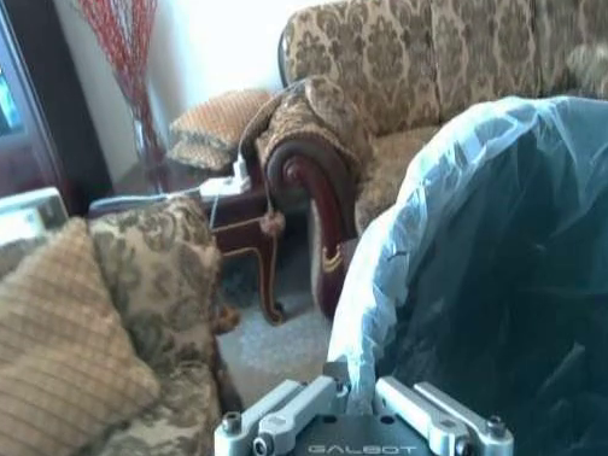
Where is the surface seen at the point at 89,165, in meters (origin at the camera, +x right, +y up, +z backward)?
(-1.158, 0.252, -2.207)

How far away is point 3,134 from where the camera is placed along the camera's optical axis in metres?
1.98

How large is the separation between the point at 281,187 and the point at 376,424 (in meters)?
1.36

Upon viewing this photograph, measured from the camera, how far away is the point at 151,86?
2.23 m

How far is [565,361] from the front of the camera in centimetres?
24.0

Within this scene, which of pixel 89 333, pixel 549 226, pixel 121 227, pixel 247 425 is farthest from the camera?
pixel 121 227

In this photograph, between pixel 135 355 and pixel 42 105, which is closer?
pixel 135 355

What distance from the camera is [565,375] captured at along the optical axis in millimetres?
241

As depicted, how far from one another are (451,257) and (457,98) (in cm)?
190.5

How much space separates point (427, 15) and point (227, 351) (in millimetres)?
1528

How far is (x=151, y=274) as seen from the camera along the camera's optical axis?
0.99 m

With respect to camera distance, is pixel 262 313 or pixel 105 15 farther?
pixel 105 15

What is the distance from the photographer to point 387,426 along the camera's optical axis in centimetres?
14.2

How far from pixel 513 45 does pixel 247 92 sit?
133.6 centimetres

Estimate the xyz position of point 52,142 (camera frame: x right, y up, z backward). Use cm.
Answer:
(-119.4, 30.3, -194.7)

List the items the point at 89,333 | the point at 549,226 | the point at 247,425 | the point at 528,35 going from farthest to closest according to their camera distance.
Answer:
the point at 528,35, the point at 89,333, the point at 549,226, the point at 247,425

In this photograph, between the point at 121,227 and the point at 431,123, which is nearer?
the point at 121,227

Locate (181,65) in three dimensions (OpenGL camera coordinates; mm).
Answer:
(-665, 667, -2208)

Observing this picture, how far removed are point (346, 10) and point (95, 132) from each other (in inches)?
58.62

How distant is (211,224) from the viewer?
1.58 m

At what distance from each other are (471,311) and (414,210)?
9.6 cm

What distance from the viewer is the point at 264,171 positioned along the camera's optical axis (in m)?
1.49

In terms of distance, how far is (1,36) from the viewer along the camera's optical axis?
1805 mm
